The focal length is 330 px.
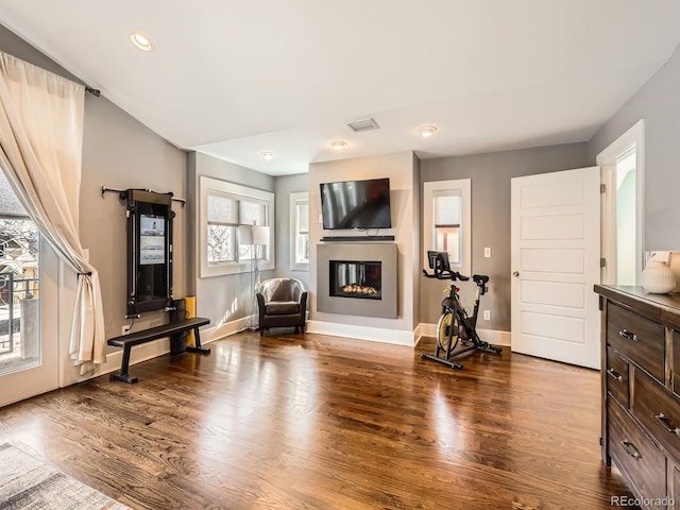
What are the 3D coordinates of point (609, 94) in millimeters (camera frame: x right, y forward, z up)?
(2133, 2604, 1275)

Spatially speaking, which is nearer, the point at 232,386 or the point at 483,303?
the point at 232,386

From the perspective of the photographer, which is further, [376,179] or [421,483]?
[376,179]

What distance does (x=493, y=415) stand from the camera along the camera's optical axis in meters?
2.36

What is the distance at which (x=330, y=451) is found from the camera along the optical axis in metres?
1.96

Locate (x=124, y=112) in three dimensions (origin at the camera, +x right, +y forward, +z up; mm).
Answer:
(-2214, 3383, 1471)

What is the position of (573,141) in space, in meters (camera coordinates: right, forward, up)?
(2.64, 3.72, 1.28)

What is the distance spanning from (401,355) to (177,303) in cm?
267

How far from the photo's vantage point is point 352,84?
8.61ft

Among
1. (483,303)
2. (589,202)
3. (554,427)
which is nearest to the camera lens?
(554,427)

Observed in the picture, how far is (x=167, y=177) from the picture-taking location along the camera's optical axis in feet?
12.8

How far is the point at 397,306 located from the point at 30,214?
3.70 metres

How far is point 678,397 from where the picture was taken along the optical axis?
1147mm

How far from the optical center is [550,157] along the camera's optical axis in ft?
12.7

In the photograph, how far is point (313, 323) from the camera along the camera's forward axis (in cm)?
473

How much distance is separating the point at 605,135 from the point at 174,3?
12.6 ft

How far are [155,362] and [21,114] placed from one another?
2.50 metres

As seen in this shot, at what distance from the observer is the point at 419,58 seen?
2.33 meters

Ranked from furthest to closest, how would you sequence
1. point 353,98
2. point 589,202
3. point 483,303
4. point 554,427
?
point 483,303
point 589,202
point 353,98
point 554,427

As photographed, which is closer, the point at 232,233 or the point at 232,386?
the point at 232,386

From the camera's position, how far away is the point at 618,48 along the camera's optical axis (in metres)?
2.07

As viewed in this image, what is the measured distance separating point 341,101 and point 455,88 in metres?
0.92

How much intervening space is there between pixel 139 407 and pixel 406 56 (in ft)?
10.7
